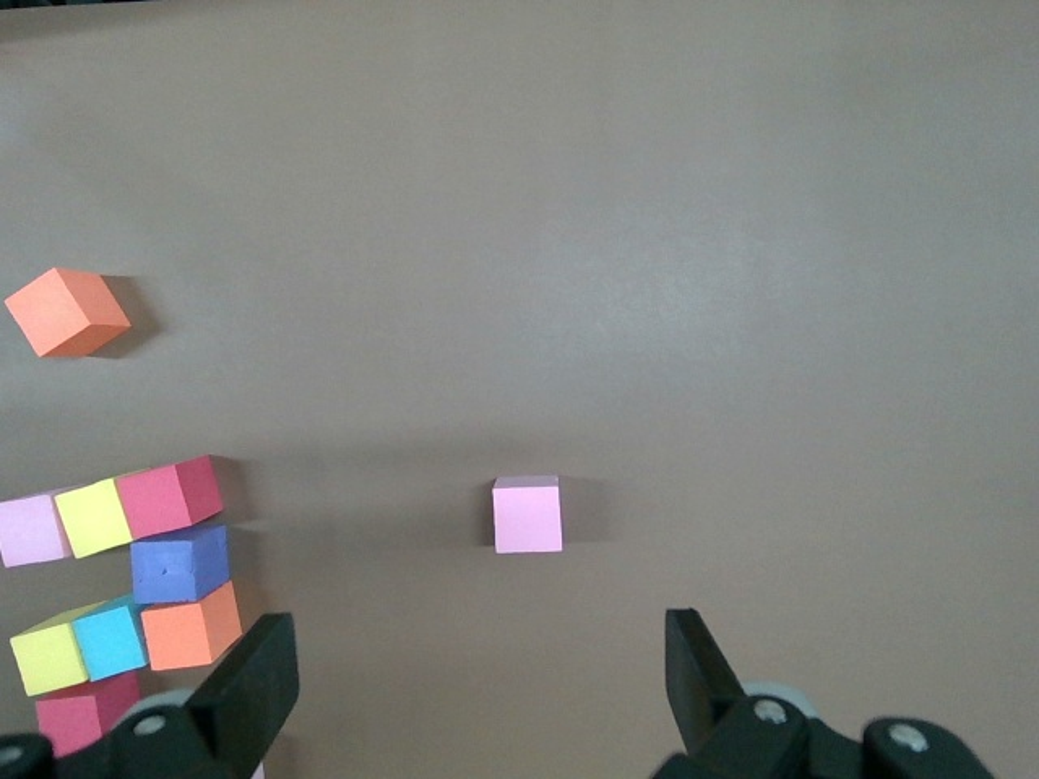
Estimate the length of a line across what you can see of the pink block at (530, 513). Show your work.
True size ~ 6.0 cm
Opposite edges: (494, 516), (560, 512)
Apparent size = sqrt((560 - 494)**2 + (516 - 512)**2) = 66 px
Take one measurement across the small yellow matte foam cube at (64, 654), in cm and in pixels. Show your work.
True size ~ 6.6 cm
Opposite edges: (53, 617), (74, 683)
Apparent size = sqrt((74 - 53)**2 + (683 - 617)**2) = 69 px
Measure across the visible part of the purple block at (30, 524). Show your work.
True size ~ 6.4 cm
Opposite edges: (26, 497), (37, 563)
Apparent size = sqrt((37 - 26)**2 + (563 - 497)**2) = 67 px
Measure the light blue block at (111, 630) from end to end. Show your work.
True size ~ 6.5 cm
Opposite edges: (103, 606), (125, 671)
Apparent size = sqrt((125 - 103)**2 + (671 - 606)**2) = 69 px
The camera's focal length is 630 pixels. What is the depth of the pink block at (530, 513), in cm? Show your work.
Depth = focal length * true size / apparent size = 630 * 6.0 / 66 = 57.3 cm
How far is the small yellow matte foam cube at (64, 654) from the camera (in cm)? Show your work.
Depth = focal length * true size / apparent size = 630 * 6.6 / 69 = 60.3 cm
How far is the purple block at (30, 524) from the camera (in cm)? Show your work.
Depth = focal length * true size / apparent size = 630 * 6.4 / 67 = 60.2 cm
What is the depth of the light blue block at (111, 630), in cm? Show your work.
Depth = focal length * true size / apparent size = 630 * 6.5 / 69 = 59.3 cm
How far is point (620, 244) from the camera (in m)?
0.60
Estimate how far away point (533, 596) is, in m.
0.63
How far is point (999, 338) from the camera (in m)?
0.59
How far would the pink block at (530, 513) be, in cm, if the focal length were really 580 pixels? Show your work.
Depth = focal length * true size / apparent size = 580 * 6.0 / 66 = 52.7 cm
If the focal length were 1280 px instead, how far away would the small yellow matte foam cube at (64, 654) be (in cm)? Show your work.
Depth = focal length * true size / apparent size = 1280 * 6.6 / 69 = 122.4 cm
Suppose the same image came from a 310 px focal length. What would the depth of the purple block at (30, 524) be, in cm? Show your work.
Depth = focal length * true size / apparent size = 310 * 6.4 / 67 = 29.6 cm
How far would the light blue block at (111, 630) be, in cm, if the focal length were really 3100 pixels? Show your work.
Depth = focal length * true size / apparent size = 3100 * 6.5 / 69 = 292.0 cm
